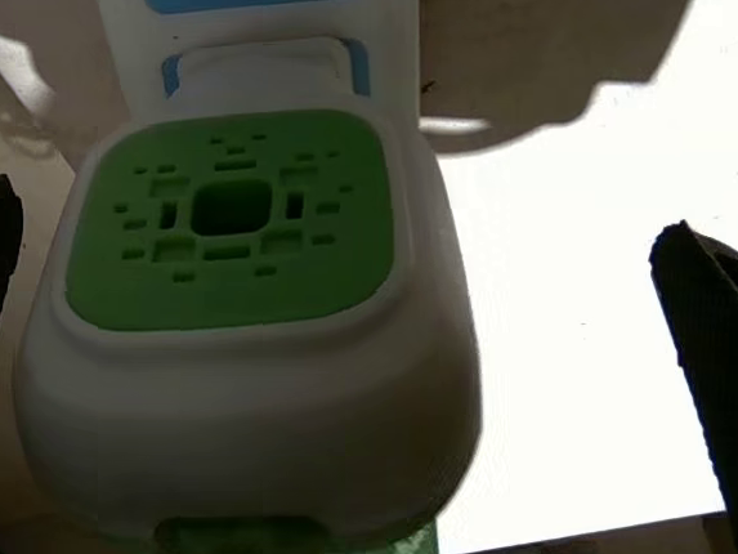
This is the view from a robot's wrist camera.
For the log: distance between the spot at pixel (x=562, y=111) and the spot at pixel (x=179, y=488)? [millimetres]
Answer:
123 millimetres.
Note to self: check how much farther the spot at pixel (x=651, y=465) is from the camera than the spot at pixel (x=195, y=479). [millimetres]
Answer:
187 millimetres.
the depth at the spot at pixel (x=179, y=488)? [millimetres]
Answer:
84 millimetres.
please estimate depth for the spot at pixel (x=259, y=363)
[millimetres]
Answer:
84 millimetres.
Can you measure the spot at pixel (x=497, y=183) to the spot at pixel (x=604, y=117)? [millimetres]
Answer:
27 millimetres.
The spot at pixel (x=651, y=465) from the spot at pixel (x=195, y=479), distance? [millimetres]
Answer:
217 millimetres.
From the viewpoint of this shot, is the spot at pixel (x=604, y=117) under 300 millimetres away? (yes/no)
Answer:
Yes.
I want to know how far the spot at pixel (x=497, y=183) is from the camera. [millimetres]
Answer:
191 millimetres.
